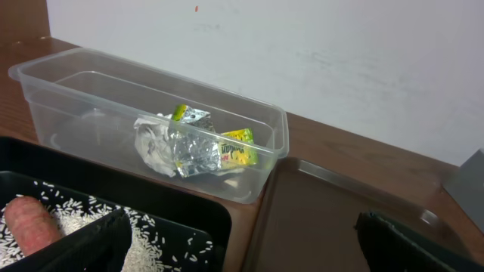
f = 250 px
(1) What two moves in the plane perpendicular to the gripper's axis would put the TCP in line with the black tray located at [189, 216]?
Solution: left: 0.060 m, down: 0.127 m
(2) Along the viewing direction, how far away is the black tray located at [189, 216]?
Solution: 0.272 m
